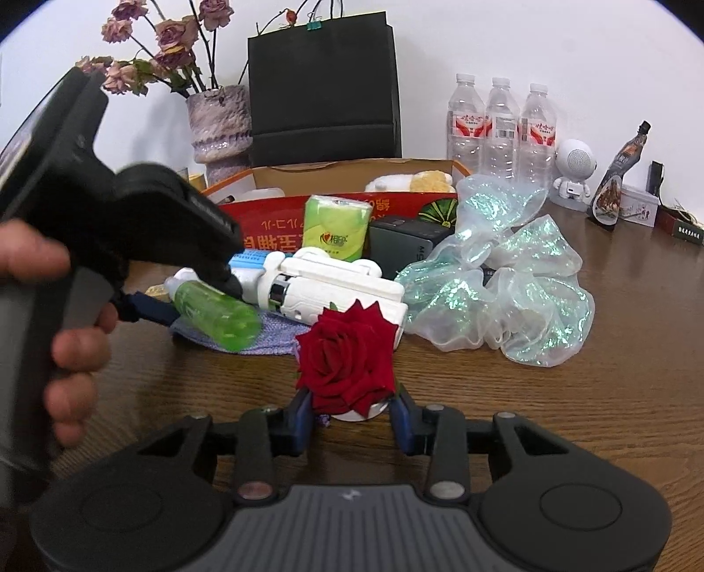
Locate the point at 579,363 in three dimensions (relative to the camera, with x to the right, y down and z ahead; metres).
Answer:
(0.154, 0.031, 0.181)

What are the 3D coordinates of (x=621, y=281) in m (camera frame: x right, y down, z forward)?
(0.291, -0.038, 0.263)

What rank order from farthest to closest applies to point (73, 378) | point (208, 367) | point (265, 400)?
point (208, 367) → point (265, 400) → point (73, 378)

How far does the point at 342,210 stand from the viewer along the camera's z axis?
9.55 inches

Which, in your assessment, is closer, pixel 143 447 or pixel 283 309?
pixel 143 447

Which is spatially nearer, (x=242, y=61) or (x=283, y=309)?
(x=283, y=309)

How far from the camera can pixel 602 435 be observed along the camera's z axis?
134 mm

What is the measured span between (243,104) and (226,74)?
0.13 m

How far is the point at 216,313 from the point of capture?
0.21m

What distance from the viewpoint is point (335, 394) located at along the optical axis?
121 mm

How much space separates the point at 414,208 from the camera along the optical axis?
27.0 cm

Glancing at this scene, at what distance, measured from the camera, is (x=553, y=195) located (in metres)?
0.51

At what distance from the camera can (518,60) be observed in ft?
1.31

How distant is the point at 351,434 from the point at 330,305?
0.08 meters

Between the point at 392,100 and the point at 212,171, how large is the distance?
0.37 meters

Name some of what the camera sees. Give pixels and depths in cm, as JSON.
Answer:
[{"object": "dark red rose bloom", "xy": [346, 354], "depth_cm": 12.4}, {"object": "brown wood-grain worktop", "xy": [550, 418], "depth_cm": 15.1}]

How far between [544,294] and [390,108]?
0.41 meters

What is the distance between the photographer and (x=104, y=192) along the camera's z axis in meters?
0.10
